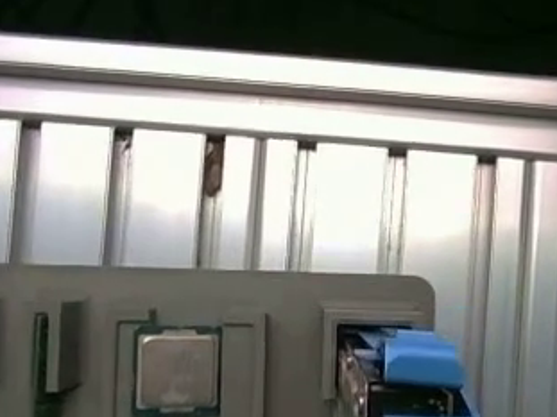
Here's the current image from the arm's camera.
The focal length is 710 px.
Seen from the camera, which is farther off, point (68, 394) or point (531, 18)?
A. point (531, 18)
B. point (68, 394)
A. point (531, 18)
Seen from the camera, which is farther off, point (550, 58) or point (421, 274)?
A. point (550, 58)
B. point (421, 274)
A. point (550, 58)
Seen from the camera, which is farther off, point (6, 56) or point (319, 13)?
A. point (319, 13)
B. point (6, 56)
A. point (319, 13)
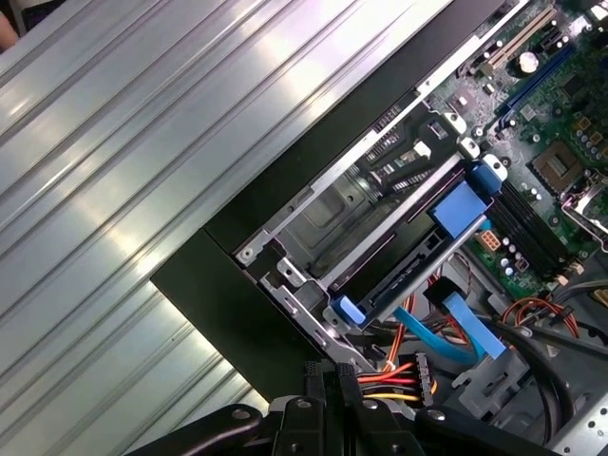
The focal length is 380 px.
Seen from the camera, which is farther off, point (249, 339) or point (547, 197)?
A. point (547, 197)
B. point (249, 339)
A. point (547, 197)
Seen from the camera, which is farther off, point (157, 86) or point (242, 228)?
A. point (157, 86)
B. point (242, 228)
A. point (157, 86)
Seen from the camera, which is farther off, point (484, 262) or point (348, 135)?
A. point (484, 262)
B. point (348, 135)
A. point (484, 262)
